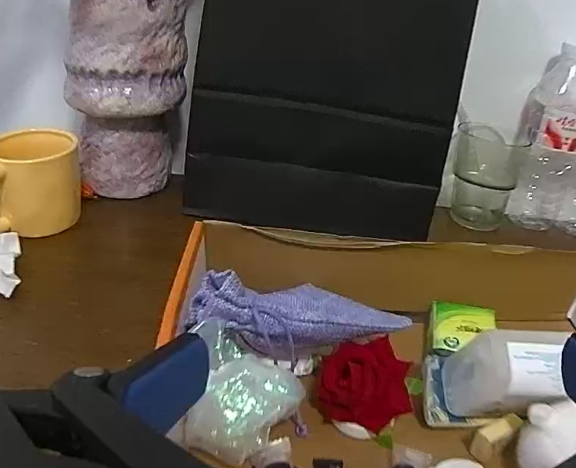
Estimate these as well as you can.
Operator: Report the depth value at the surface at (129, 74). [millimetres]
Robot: Maybe 509 mm.
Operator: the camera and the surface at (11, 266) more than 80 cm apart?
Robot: no
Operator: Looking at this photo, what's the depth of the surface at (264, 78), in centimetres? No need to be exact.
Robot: That's 51 cm.
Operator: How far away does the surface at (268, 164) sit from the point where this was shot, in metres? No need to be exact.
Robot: Approximately 0.54 m.
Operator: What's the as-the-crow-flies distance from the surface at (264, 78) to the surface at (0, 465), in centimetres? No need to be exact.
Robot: The distance is about 48 cm.
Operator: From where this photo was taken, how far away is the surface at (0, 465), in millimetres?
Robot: 65 mm, roughly.
